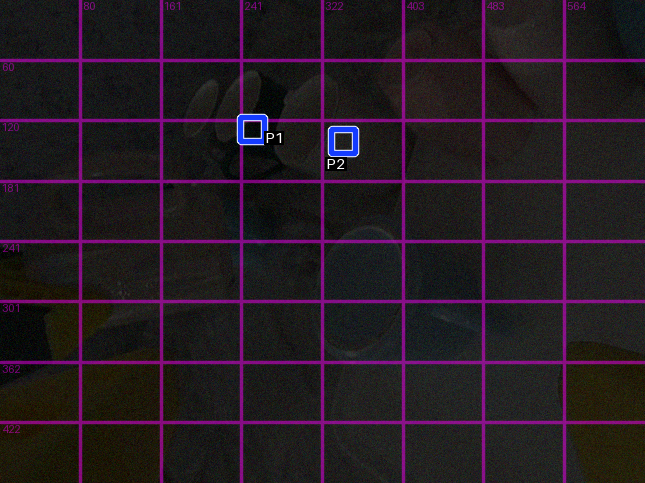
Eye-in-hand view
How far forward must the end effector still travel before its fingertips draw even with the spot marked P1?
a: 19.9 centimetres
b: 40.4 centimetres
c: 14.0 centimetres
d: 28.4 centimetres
b
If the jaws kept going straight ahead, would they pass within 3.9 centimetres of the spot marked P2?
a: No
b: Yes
a
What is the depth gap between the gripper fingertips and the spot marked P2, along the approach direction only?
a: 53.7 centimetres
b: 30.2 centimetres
b
